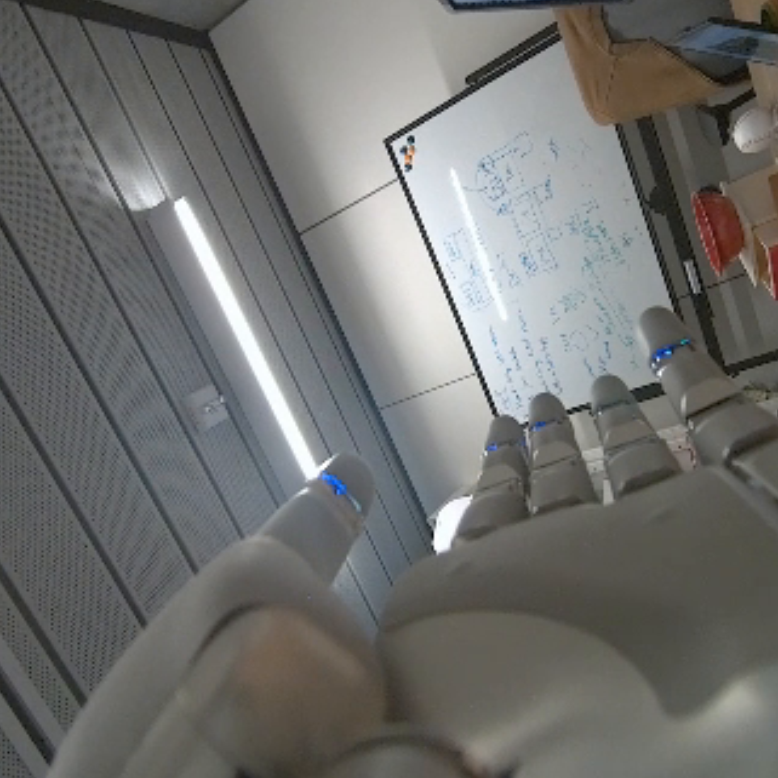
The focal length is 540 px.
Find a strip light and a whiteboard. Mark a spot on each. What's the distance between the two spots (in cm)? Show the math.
Strip light: pixel (182, 207), depth ≈ 177.8 cm
Whiteboard: pixel (512, 166), depth ≈ 193.4 cm
Difference across the image ≈ 112.9 cm
Depth difference = 193.4 - 177.8 = 15.6 cm
Straight-line distance = √(difference across the image² + depth difference²) = √(112.9² + 15.6²) = 114.0 cm
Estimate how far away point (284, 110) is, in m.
2.395
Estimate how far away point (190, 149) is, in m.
2.087
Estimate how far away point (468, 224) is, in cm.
204.3
